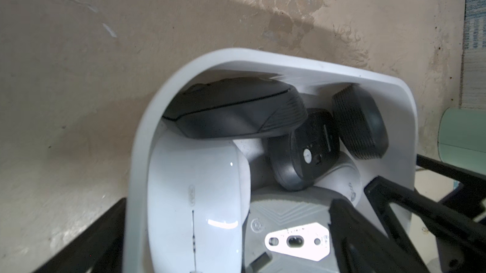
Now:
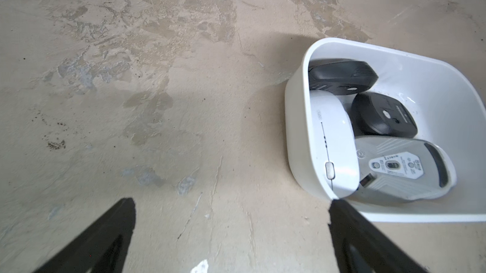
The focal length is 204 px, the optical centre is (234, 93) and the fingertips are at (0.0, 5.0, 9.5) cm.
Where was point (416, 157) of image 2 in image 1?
[326, 230]
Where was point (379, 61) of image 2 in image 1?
[320, 76]
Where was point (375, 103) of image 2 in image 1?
[295, 144]
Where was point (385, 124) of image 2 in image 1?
[300, 178]
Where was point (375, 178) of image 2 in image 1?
[270, 259]
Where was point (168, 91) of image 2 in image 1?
out of view
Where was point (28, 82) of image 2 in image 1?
out of view
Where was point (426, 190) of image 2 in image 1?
out of view
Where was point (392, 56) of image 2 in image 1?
[340, 76]
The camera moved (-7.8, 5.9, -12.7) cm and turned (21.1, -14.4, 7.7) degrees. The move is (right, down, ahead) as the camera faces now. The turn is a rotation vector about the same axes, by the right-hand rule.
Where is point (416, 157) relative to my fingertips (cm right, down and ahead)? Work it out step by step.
In image 1: (326, 230)
Lens distortion: small
Without the rotation = (326, 230) rotated by (-21.1, 14.4, -7.7) degrees = (512, 417)
Shift in y = 417 − 157 = 260 px
Pixels from centre = 417 − 93 = 324 px
Depth = (focal length × move down − pixels from centre × move ahead) / shift = (204 × 5.9 − 324 × (-12.7)) / 260 = (1203.6 − (-4114.8)) / 260 = 5318.4 / 260 = 20.5 cm
Right of the camera ≈ 18.5 cm
Down from the camera ≈ 6.0 cm
From the fingertips = (right, down, depth) − fingertips = (18.5, 6.0, 20.5) − (0.0, 5.0, 9.5) = (18.5, 1.0, 11.0) cm
Between the fingers? no
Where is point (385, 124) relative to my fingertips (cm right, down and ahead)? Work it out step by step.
In image 1: (300, 178)
Lens distortion: small
Without the rotation = (300, 178) rotated by (-21.1, 14.4, -7.7) degrees = (419, 294)
Shift in y = 294 − 124 = 170 px
Pixels from centre = 294 − 93 = 201 px
Depth = (focal length × move down − pixels from centre × move ahead) / shift = (204 × 5.9 − 201 × (-12.7)) / 170 = (1203.6 − (-2552.7)) / 170 = 3756.3 / 170 = 22.1 cm
Right of the camera ≈ 16.5 cm
Down from the camera ≈ 3.1 cm
From the fingertips = (right, down, depth) − fingertips = (16.5, 3.1, 22.1) − (0.0, 5.0, 9.5) = (16.5, -1.9, 12.6) cm
Between the fingers? no
